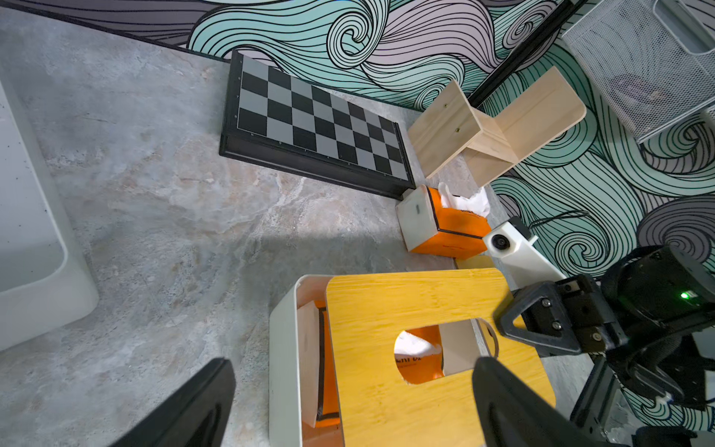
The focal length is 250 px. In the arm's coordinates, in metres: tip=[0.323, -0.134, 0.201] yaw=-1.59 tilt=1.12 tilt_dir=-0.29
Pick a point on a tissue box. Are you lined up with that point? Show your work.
Tissue box: at (445, 231)
Going straight down, the gripper lands at: (256, 391)
Gap right in the picture ≈ 0.223 m
Gap up in the picture ≈ 0.192 m
Picture right, in the arm's axes = (cos(yaw), sin(yaw)) = (cos(-1.59), sin(-1.59)) = (-0.019, -1.000)
Picture up, in the arm's axes = (-sin(yaw), cos(yaw)) = (1.000, -0.019)
Move = gap right × picture right + gap up × picture up = 0.223 × (-0.019, -1.000) + 0.192 × (1.000, -0.019) = (0.188, -0.227) m
Goal = tip + move = (0.323, -0.134) + (0.188, -0.227) = (0.511, -0.361) m
Length of the move = √(0.188² + (-0.227)²) = 0.295 m
Lined up (within 0.02 m)? 0.295 ≥ 0.02, so no
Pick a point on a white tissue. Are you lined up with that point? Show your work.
White tissue: at (475, 203)
Going straight down, the gripper lands at: (256, 391)
Gap right in the picture ≈ 0.285 m
Gap up in the picture ≈ 0.250 m
Picture right, in the arm's axes = (cos(yaw), sin(yaw)) = (cos(-1.59), sin(-1.59)) = (-0.019, -1.000)
Picture up, in the arm's axes = (-sin(yaw), cos(yaw)) = (1.000, -0.019)
Move = gap right × picture right + gap up × picture up = 0.285 × (-0.019, -1.000) + 0.250 × (1.000, -0.019) = (0.245, -0.290) m
Goal = tip + move = (0.323, -0.134) + (0.245, -0.290) = (0.568, -0.424) m
Length of the move = √(0.245² + (-0.290)²) = 0.380 m
Lined up (within 0.02 m)? 0.380 ≥ 0.02, so no
